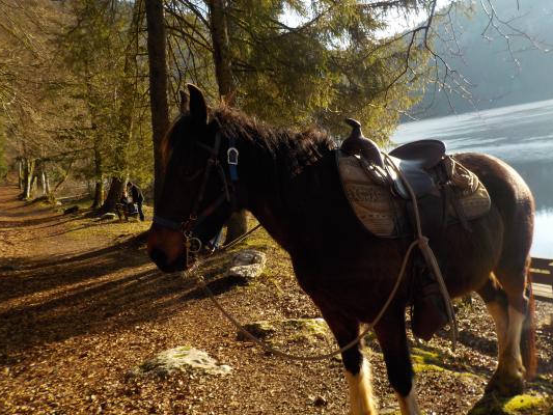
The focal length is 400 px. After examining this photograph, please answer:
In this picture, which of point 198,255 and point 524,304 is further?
point 524,304

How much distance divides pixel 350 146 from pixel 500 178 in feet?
5.23

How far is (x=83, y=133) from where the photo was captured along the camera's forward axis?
14.3 meters

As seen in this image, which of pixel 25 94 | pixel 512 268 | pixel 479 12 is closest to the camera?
pixel 512 268

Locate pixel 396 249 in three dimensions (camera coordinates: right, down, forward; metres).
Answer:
(0.71, 0.25, 2.32)

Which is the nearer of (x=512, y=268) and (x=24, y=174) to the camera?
(x=512, y=268)

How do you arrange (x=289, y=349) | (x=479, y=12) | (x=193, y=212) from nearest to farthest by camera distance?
(x=193, y=212) → (x=289, y=349) → (x=479, y=12)

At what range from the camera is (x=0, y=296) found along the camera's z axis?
24.9ft

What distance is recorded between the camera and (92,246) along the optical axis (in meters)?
12.8

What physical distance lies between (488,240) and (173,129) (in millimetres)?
2310

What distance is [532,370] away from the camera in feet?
11.5

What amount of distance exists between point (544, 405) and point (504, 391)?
2.72 ft

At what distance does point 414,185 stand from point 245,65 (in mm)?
7559

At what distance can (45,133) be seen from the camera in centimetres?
907

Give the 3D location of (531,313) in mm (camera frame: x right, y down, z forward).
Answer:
(2281, 950, 3480)

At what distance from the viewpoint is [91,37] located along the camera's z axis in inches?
348

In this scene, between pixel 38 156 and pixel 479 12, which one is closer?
pixel 479 12

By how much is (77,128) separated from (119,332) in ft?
31.7

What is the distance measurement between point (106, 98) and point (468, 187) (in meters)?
13.1

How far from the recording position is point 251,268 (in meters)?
7.59

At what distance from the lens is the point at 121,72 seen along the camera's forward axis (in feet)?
33.8

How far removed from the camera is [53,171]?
2617 cm

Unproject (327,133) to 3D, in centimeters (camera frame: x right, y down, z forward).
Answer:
(33, -48, 257)
